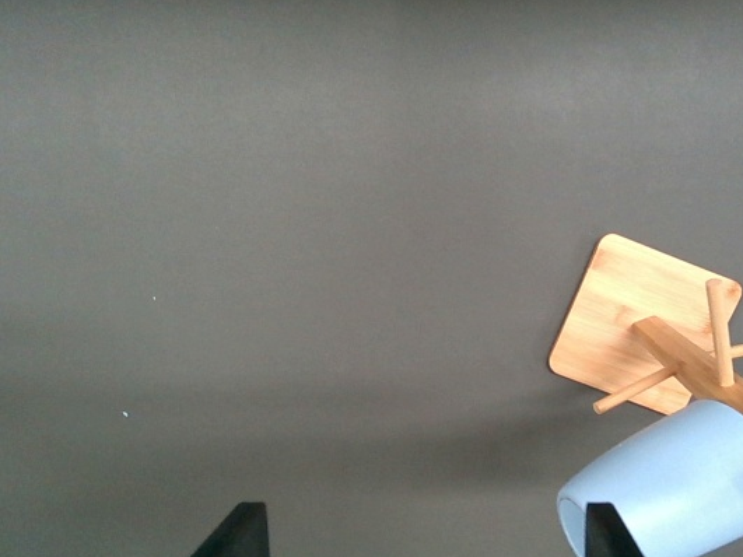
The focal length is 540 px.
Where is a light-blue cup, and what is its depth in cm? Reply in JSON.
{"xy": [694, 480], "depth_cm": 28.0}
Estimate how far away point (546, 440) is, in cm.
61.5
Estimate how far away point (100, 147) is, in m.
0.581
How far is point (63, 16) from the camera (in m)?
0.555
